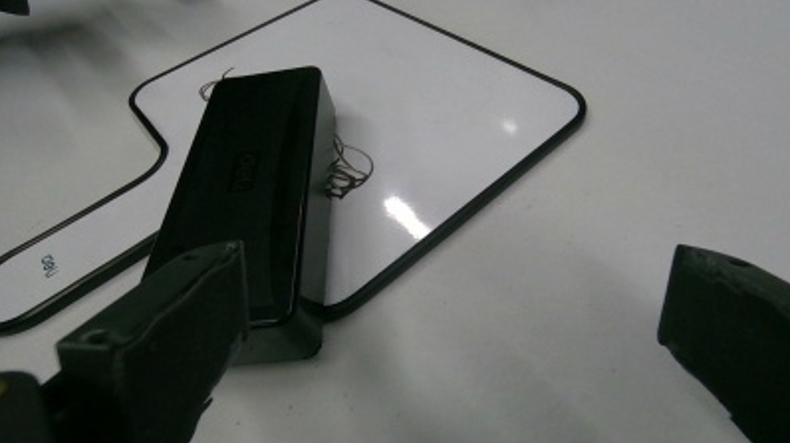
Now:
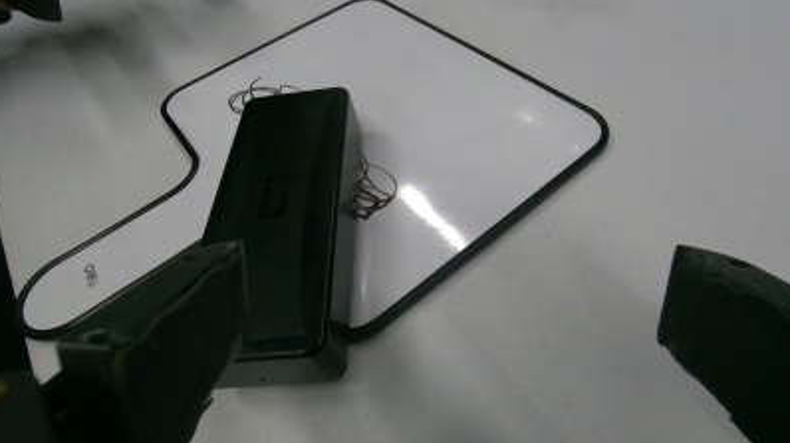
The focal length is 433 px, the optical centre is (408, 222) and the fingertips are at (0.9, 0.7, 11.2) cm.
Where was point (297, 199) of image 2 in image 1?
[266, 173]
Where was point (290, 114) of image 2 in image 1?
[260, 93]
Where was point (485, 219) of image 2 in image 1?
[463, 193]
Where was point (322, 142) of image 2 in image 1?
[293, 118]
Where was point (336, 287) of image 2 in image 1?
[307, 258]
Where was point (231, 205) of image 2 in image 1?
[196, 182]
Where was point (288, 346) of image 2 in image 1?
[257, 316]
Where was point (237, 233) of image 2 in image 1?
[204, 210]
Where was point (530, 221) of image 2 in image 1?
[511, 194]
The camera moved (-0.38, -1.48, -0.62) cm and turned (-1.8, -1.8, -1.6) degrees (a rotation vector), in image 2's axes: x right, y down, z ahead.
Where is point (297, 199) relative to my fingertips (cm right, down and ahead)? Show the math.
In image 1: (266, 173)
Lens distortion: small
Corrected for the turn = (266, 173) rotated by (1.8, 1.8, 1.6) degrees = (282, 156)
Parallax in y = 156 - 199 = -43 px
Pixels from centre = 156 - 222 = -66 px
Depth = (focal length × move down - pixels from centre × move ahead) / parallax = (433 × (-1.48) - (-66) × (-0.62)) / (-43) = (-640.84 - 40.92) / (-43) = -681.76 / (-43) = 15.9 cm
Right of the camera = (x - centre x) × depth / focal length = (297 - 408) × 15.9 / 433 = -4.1 cm
Down from the camera = (y - centre y) × depth / focal length = (199 - 222) × 15.9 / 433 = -0.8 cm
Offset = (right, down, depth) - fingertips = (-4.1, -0.8, 15.9) - (0.9, 0.7, 11.2) = (-5.0, -1.5, 4.7) cm
Is that point where the fingertips would close? no
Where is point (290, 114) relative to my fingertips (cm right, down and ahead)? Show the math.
In image 1: (260, 93)
Lens distortion: small
Corrected for the turn = (260, 93) rotated by (1.8, 1.8, 1.6) degrees = (277, 76)
Parallax in y = 76 - 114 = -38 px
Pixels from centre = 76 - 222 = -146 px
Depth = (focal length × move down - pixels from centre × move ahead) / parallax = (433 × (-1.48) - (-146) × (-0.62)) / (-38) = (-640.84 - 90.52) / (-38) = -731.36 / (-38) = 19.2 cm
Right of the camera = (x - centre x) × depth / focal length = (290 - 408) × 19.2 / 433 = -5.2 cm
Down from the camera = (y - centre y) × depth / focal length = (114 - 222) × 19.2 / 433 = -4.8 cm
Offset = (right, down, depth) - fingertips = (-5.2, -4.8, 19.2) - (0.9, 0.7, 11.2) = (-6.1, -5.5, 8.0) cm
Is that point where the fingertips would close? no
